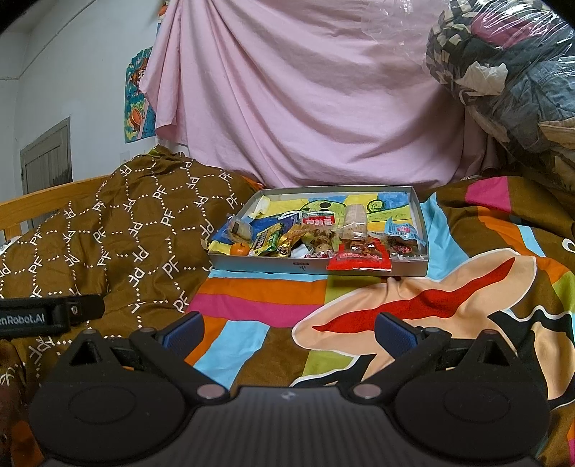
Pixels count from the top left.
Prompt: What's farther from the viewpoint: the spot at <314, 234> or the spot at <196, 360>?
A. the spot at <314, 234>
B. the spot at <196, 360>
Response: A

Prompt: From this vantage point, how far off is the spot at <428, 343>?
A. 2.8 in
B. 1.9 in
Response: A

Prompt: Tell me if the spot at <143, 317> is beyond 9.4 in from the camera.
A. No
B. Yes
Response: B

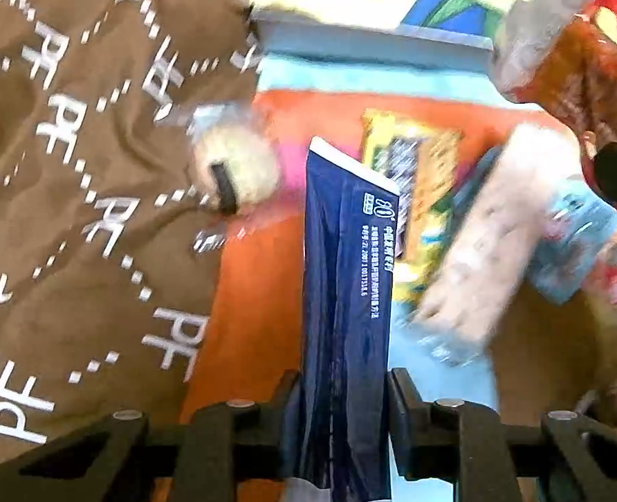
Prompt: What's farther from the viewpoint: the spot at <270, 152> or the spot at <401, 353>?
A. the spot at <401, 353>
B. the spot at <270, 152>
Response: B

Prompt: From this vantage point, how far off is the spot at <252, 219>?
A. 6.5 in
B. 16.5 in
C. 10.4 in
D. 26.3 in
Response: C

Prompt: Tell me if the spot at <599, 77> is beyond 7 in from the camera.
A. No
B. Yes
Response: A

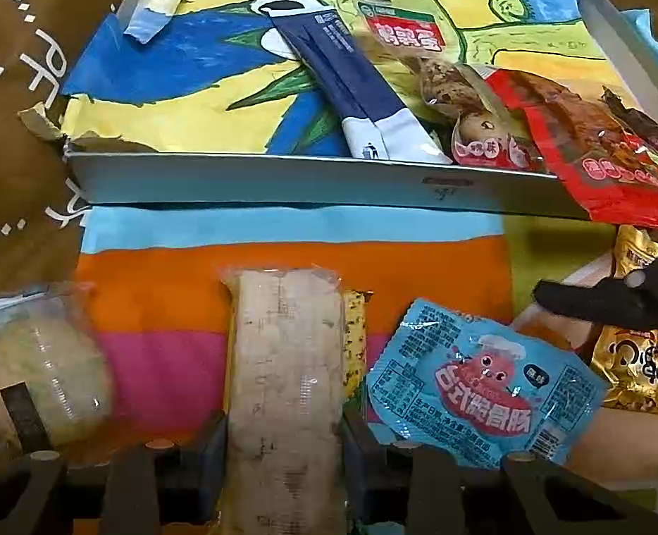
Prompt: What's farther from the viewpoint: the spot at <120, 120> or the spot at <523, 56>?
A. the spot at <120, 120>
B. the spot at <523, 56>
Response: B

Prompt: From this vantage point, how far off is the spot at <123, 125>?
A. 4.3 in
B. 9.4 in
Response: B

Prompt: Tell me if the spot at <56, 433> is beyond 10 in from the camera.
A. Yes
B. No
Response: B

